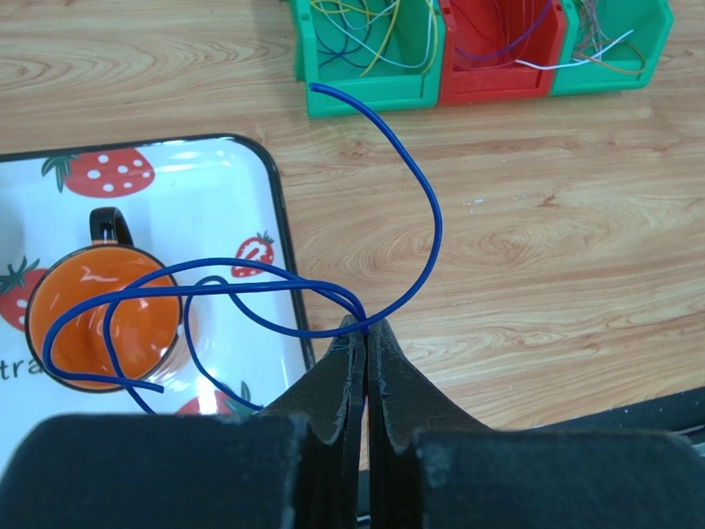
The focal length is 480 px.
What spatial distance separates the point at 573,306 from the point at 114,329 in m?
0.394

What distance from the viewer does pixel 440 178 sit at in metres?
0.450

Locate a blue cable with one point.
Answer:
(438, 222)

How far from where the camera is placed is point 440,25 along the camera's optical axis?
396 mm

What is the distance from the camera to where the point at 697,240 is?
485 millimetres

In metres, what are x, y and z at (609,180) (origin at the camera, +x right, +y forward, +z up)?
(0.267, 0.484, 0.087)

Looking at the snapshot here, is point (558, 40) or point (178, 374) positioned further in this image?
point (558, 40)

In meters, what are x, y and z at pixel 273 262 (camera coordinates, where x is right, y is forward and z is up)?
(-0.065, 0.398, 0.001)

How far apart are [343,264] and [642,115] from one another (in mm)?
381

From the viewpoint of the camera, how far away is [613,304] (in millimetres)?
449

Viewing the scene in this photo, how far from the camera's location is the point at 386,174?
441 mm

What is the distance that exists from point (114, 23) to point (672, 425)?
63.0 cm

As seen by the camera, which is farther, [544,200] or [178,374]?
[544,200]

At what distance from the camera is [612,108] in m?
0.509

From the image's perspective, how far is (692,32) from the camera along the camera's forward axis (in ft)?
1.839

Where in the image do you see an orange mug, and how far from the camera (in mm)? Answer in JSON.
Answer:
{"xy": [146, 330], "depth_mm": 362}

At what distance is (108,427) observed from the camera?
34 mm

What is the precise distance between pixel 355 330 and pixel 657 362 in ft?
1.425

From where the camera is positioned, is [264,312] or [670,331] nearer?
[264,312]
